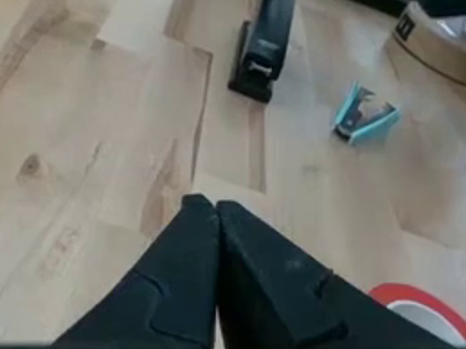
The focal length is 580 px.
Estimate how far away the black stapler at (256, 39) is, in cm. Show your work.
True size ≈ 3.6 cm
Edge pixels: (240, 36), (286, 45)
Size in the image = √((286 − 240)² + (45 − 36)²) = 47 px
Depth = focal length × true size ÷ size in the image = 580 × 3.6 ÷ 47 = 44.4 cm
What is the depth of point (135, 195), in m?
0.29
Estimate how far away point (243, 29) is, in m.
0.48
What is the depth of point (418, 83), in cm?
52.2
